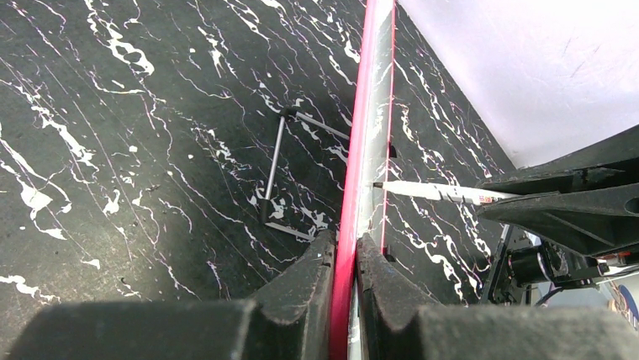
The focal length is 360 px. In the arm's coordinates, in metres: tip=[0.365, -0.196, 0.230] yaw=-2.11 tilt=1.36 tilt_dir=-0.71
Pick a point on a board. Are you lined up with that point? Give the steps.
Board: at (362, 220)
Spot straight below the gripper: (187, 299)
Offset right in the picture ≈ -0.005 m (measured parallel to the ground, though from here the point appears right of the landing spot)
Offset up in the picture ≈ 0.002 m
Picture right, in the arm's axes = (cos(yaw), sin(yaw)) = (cos(-2.11), sin(-2.11)) = (-0.513, -0.858)
Picture up, in the arm's axes = (-sin(yaw), cos(yaw)) = (0.858, -0.513)
Move = offset right · picture right + offset up · picture up = -0.005 · (-0.513, -0.858) + 0.002 · (0.858, -0.513) = (0.004, 0.003) m
Goal = tip + move = (0.365, -0.196) + (0.004, 0.003) = (0.369, -0.193) m
Distance to move = √(0.004² + 0.003²) = 0.005 m
Lined up (within 0.02 m)? 0.005 < 0.02, so yes
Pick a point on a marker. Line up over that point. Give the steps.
Marker: at (422, 190)
Spot straight below the gripper: (187, 299)
Offset right in the picture ≈ 0.072 m
Offset up in the picture ≈ 0.049 m
Picture right, in the arm's axes = (cos(yaw), sin(yaw)) = (cos(-2.11), sin(-2.11)) = (-0.513, -0.858)
Picture up, in the arm's axes = (-sin(yaw), cos(yaw)) = (0.858, -0.513)
Move = offset right · picture right + offset up · picture up = 0.072 · (-0.513, -0.858) + 0.049 · (0.858, -0.513) = (0.005, -0.087) m
Goal = tip + move = (0.365, -0.196) + (0.005, -0.087) = (0.370, -0.283) m
Distance to move = √(0.005² + (-0.087)²) = 0.087 m
Already lined up (within 0.02 m)? 0.087 ≥ 0.02, so no
